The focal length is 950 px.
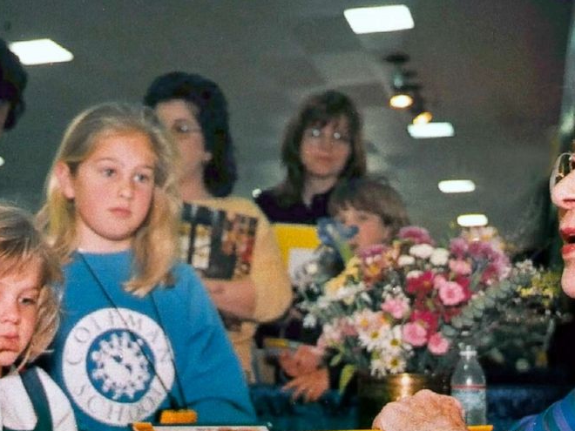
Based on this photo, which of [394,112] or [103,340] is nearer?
[103,340]

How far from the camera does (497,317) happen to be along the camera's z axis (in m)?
2.37

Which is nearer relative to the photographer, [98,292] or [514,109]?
[98,292]

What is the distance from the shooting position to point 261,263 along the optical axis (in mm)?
2428

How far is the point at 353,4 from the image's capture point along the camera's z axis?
2.46 metres

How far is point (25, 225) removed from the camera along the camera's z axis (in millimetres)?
1949

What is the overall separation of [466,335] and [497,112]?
623 millimetres

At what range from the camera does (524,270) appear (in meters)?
2.38

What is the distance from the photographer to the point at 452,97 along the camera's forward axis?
254cm

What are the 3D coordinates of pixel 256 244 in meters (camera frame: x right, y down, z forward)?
(-0.08, 0.07, 2.43)

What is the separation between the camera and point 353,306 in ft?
7.84

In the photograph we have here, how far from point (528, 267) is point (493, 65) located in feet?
1.85

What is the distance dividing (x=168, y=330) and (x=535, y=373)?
3.14 ft

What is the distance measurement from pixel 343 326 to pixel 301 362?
15 cm

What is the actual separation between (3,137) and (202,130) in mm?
523

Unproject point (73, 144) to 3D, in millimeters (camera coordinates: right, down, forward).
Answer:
(-477, -156, 2110)

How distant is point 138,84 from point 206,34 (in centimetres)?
23

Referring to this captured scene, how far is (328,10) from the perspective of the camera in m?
2.45

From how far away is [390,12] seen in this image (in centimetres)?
249

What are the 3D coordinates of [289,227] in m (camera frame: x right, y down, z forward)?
(0.00, 0.03, 2.48)

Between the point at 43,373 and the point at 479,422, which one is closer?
the point at 43,373
